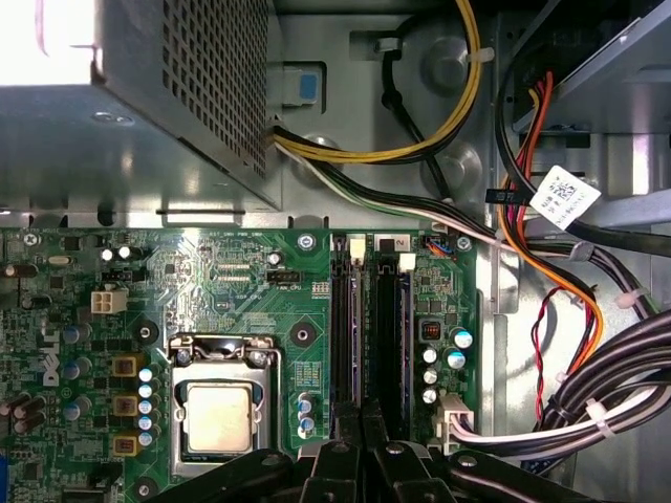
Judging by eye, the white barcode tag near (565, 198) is 11.2 centimeters from the camera.
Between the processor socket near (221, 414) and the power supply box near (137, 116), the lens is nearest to the power supply box.
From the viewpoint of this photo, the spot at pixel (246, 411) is 18.8 centimeters away.
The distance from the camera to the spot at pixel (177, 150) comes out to 8.8 centimeters.
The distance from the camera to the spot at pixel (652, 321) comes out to 12.9 centimeters.
